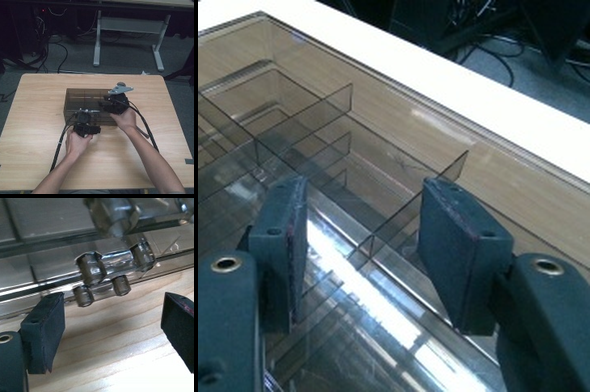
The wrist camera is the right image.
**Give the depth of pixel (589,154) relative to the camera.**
31.8 centimeters

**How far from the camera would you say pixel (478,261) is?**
7.7 centimeters

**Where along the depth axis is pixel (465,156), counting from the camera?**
16.8 centimeters

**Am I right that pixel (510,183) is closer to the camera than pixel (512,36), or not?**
Yes

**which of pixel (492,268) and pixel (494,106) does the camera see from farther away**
Pixel (494,106)

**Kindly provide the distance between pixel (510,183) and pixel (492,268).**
9.2 centimeters

